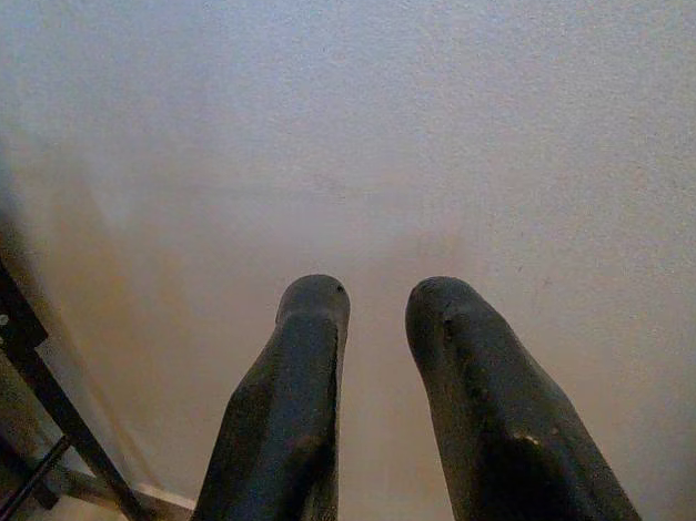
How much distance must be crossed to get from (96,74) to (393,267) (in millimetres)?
239

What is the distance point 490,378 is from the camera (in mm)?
65

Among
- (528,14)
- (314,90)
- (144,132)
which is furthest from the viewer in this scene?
(144,132)

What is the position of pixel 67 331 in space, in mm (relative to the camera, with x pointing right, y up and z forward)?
(-321, -82, 521)

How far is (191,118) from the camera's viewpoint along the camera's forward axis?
0.30 meters

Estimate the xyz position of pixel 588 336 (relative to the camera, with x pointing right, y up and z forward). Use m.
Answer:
(0.163, -0.051, 0.310)

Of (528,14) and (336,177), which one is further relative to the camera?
(336,177)

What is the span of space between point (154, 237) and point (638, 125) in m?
0.35

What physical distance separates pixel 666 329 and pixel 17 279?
592mm

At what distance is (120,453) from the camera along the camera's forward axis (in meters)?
0.72

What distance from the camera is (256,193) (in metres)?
0.32

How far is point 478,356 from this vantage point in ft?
0.23

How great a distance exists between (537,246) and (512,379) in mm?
239

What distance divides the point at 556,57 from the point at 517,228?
0.10m

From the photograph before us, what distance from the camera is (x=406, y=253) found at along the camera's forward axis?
0.31 metres

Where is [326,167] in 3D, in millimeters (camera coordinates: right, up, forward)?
(-14, 59, 293)

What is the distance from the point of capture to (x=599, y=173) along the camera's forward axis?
0.25 meters

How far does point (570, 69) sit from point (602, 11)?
2.6 centimetres

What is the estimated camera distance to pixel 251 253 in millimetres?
359

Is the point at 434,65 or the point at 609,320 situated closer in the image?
the point at 434,65

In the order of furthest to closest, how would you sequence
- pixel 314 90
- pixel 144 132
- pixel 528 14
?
pixel 144 132
pixel 314 90
pixel 528 14

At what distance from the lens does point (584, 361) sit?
0.32 m
